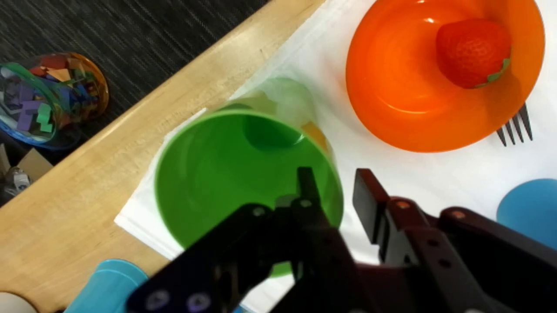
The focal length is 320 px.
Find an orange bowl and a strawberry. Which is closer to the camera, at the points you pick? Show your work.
Orange bowl: pixel (391, 100), depth ≈ 25.0 cm
Strawberry: pixel (472, 54), depth ≈ 20.4 cm
Comparison: 20.4 < 25.0
Answer: strawberry
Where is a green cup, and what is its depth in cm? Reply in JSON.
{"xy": [208, 174], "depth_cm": 20.3}
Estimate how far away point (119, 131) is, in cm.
30.4
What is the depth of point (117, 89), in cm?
127.0
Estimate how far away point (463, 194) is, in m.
0.285
